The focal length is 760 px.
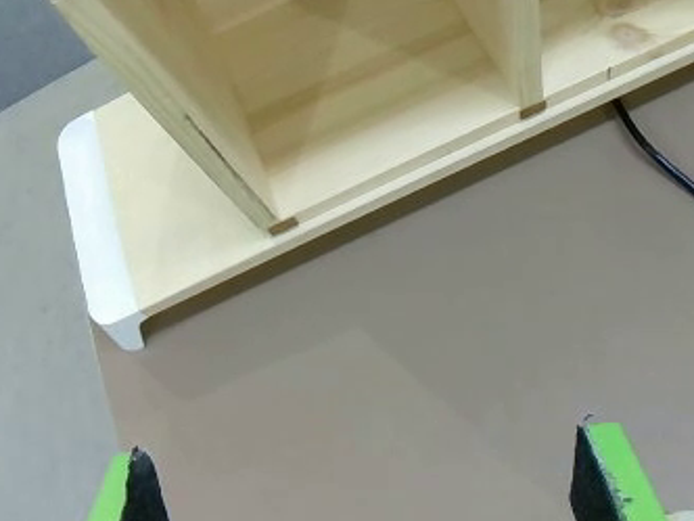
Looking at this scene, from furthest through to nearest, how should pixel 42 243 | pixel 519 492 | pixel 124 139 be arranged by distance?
pixel 42 243 → pixel 124 139 → pixel 519 492

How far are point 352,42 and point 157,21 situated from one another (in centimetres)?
19.8

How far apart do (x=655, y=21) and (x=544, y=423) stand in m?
0.297

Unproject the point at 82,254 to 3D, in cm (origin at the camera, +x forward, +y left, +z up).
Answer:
(57.6, 20.9, 0.4)

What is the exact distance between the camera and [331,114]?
1.773ft

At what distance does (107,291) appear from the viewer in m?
0.559

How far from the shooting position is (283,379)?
557 millimetres

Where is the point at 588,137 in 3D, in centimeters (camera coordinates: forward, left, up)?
(55.5, -18.4, 9.4)

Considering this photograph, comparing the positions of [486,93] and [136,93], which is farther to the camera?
[486,93]

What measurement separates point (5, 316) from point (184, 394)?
0.935 meters

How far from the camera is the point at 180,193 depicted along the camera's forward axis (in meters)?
0.572

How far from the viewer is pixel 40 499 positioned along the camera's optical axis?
3.944 feet

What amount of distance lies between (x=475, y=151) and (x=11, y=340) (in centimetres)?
110.6

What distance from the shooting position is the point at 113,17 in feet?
1.043

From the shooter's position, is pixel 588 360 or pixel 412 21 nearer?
pixel 588 360

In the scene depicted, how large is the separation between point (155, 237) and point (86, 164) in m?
0.104

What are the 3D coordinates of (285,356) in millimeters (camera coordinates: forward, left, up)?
(563, 46, -72)

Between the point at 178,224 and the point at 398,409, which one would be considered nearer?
the point at 398,409

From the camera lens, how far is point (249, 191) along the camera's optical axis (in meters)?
0.476

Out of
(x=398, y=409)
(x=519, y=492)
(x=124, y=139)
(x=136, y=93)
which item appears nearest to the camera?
(x=136, y=93)

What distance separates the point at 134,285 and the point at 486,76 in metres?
0.300

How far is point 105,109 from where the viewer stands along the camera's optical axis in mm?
621

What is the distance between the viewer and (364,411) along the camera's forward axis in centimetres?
53.2
